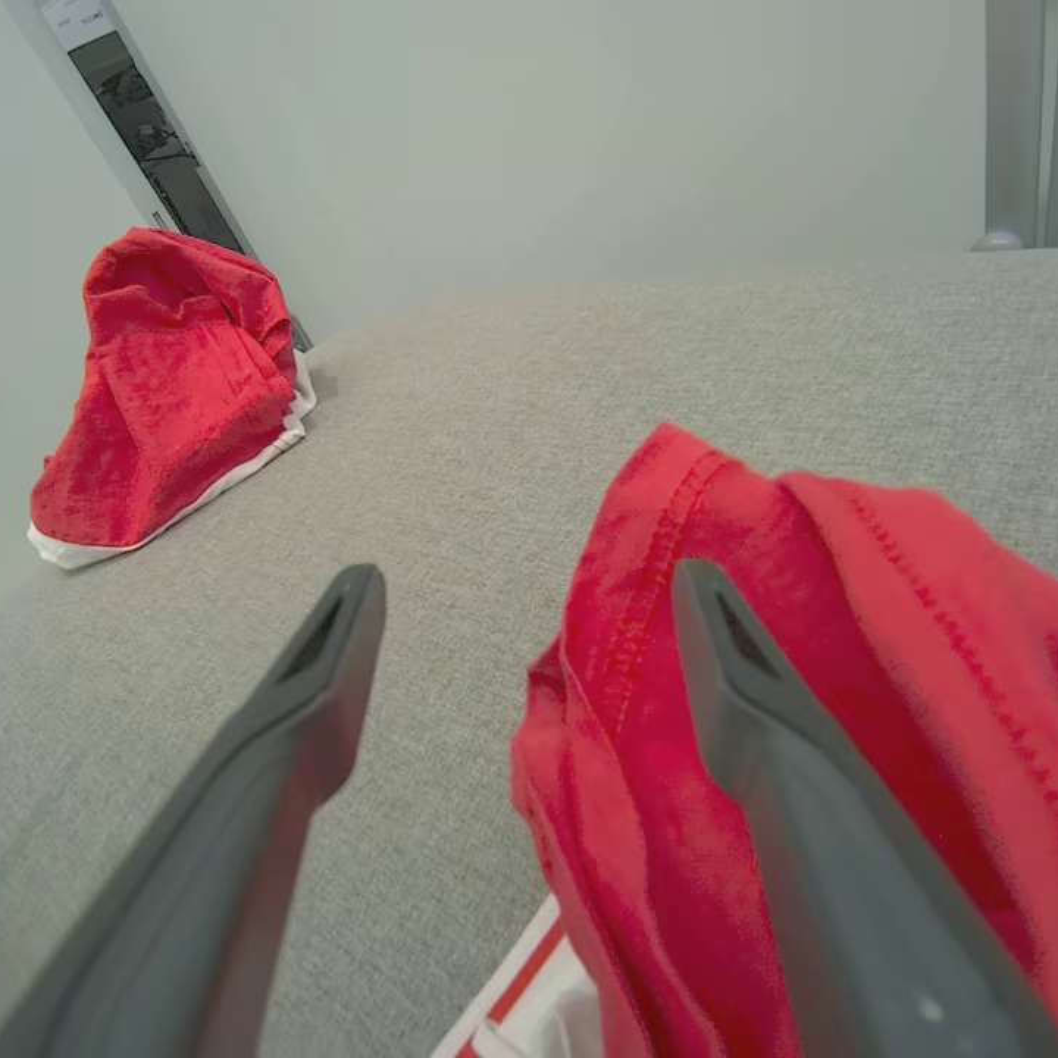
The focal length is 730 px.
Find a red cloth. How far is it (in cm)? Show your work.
Pixel: (185, 398)
Opposite edges: (138, 542), (213, 246)
Apparent span = √((213 − 138)² + (542 − 246)²) = 305 px
Actual span ≈ 17.8 cm
Distance = focal length × actual span ÷ apparent span = 730 × 17.8 ÷ 305 = 42.6 cm
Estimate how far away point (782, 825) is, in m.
0.07
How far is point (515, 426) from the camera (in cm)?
33.9
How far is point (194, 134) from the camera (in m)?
1.02
